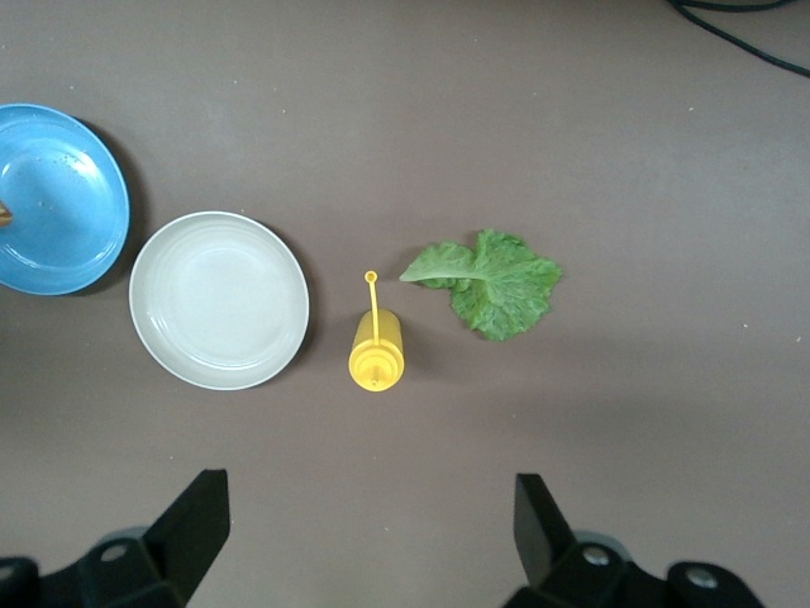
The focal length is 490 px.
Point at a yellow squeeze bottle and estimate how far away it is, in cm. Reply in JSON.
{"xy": [375, 360], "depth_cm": 41.1}
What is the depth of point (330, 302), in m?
0.56
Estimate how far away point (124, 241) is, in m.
0.52
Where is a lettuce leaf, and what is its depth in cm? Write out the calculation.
Location: (499, 281)
Opposite edges: (440, 244), (541, 316)
Size in pixels = √((541 - 440)² + (316 - 244)²) = 124 px
Real size ≈ 13.9 cm
Distance = focal length · real size / size in pixels = 490 · 13.9 / 124 = 54.9 cm
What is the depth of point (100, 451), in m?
0.59
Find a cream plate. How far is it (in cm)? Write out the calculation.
Location: (218, 285)
Opposite edges: (129, 300), (308, 300)
Size in pixels = 308 - 129 = 179 px
Real size ≈ 19.5 cm
Distance = focal length · real size / size in pixels = 490 · 19.5 / 179 = 53.4 cm
